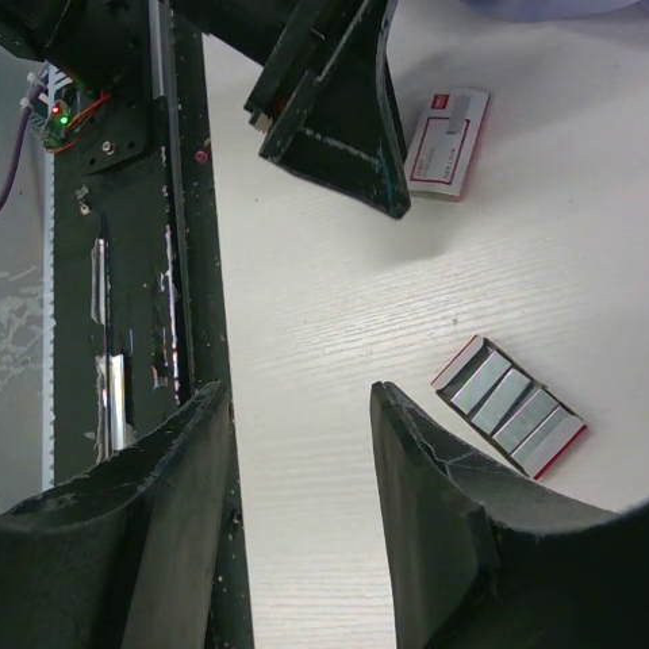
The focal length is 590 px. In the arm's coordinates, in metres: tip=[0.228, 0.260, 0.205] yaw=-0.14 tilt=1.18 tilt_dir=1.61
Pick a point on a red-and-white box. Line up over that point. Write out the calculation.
Red-and-white box: pixel (441, 149)
Going straight down, the gripper lands at: (441, 439)
Error right in the image ~ 0.012 m
Error up in the image ~ 0.174 m
Image right, in the arm's axes = (cos(yaw), sin(yaw)) = (cos(-0.14), sin(-0.14)) = (0.990, -0.140)
Image up, in the arm's axes = (-sin(yaw), cos(yaw)) = (0.140, 0.990)
Move = error right * image right + error up * image up = 0.012 * (0.990, -0.140) + 0.174 * (0.140, 0.990) = (0.036, 0.171) m
New position = tip + move = (0.228, 0.260) + (0.036, 0.171) = (0.264, 0.431) m
Length of the move = sqrt(0.036**2 + 0.171**2) = 0.175 m
Already lined up (within 0.02 m)? 0.175 >= 0.02, so no
